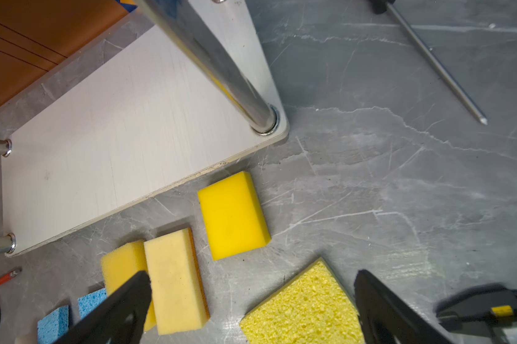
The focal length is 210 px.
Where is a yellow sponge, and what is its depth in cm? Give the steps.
Pixel: (231, 206)
Endpoints: (205, 223), (260, 206)
Apparent span = sqrt((260 - 205)^2 + (223 - 206)^2) = 58 px
Actual span: about 7.3 cm
Distance from the camera = focal length * actual span / apparent span = 210 * 7.3 / 58 = 26.4 cm
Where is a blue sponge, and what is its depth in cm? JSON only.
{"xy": [53, 325], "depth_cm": 34.8}
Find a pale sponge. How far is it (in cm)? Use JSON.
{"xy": [175, 276], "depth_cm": 27.6}
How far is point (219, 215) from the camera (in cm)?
25.5
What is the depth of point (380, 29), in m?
0.237
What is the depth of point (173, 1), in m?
0.070
